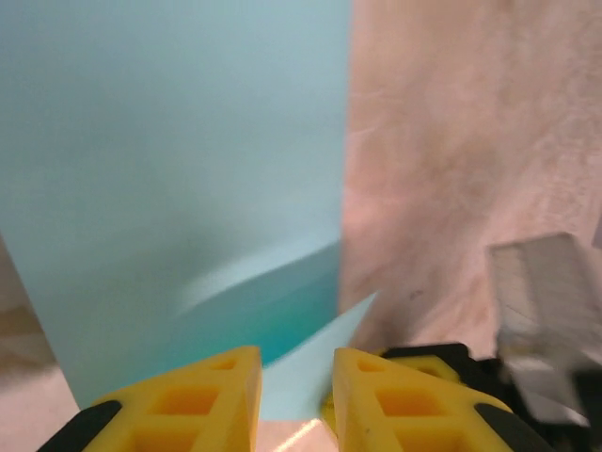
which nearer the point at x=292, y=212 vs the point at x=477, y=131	point at x=292, y=212
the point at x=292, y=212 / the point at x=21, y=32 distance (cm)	8.2
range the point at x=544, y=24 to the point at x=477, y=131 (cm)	8.2
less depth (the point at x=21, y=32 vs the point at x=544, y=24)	point at x=21, y=32
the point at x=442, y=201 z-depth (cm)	19.2
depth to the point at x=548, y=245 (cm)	9.3
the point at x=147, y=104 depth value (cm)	8.6
